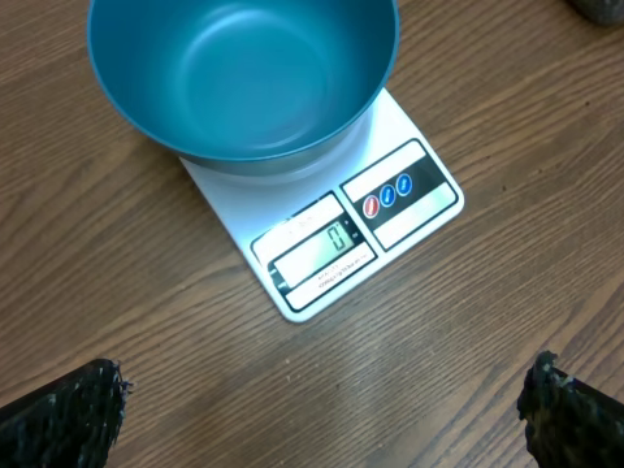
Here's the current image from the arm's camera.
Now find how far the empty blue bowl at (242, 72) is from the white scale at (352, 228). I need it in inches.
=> 5.1 inches
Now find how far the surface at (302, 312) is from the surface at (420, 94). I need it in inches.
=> 7.7 inches
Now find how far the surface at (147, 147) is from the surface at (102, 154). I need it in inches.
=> 1.3 inches
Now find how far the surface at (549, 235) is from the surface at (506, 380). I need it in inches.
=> 4.3 inches
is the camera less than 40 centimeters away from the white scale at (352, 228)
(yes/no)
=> Yes
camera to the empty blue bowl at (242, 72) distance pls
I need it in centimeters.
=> 28.9 centimeters
